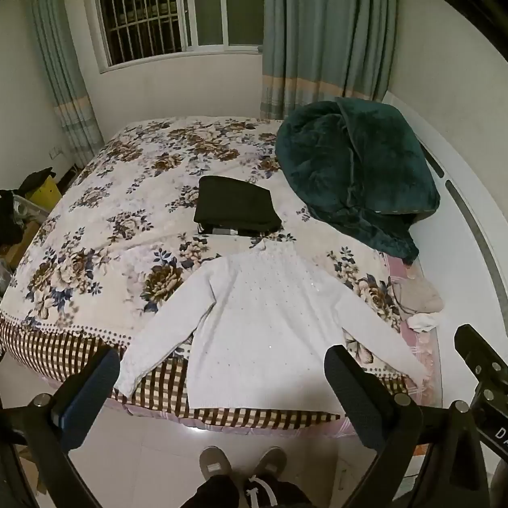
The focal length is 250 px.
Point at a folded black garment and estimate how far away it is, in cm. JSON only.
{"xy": [238, 206], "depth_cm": 93.3}
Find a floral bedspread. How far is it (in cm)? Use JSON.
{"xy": [123, 226], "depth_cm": 100.2}
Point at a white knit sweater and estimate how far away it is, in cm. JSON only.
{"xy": [260, 323], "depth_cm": 75.6}
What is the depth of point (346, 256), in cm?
89.3
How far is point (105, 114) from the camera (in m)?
1.787
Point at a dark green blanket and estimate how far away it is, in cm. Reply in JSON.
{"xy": [353, 170], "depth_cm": 91.8}
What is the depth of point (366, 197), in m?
0.909
